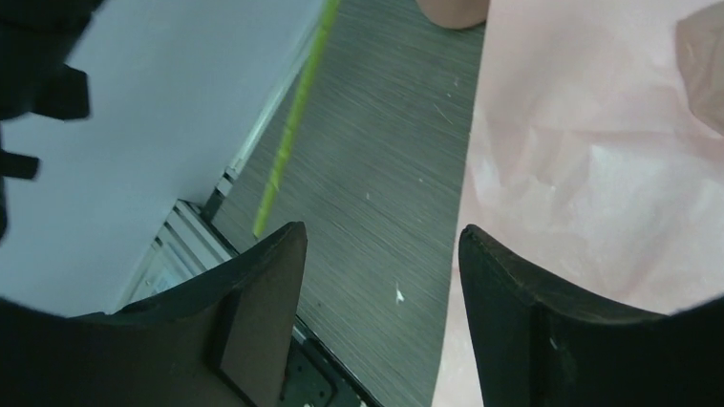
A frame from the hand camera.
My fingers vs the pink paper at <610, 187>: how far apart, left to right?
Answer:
19 centimetres right.
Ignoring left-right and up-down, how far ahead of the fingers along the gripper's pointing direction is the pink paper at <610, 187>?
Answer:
13 centimetres.
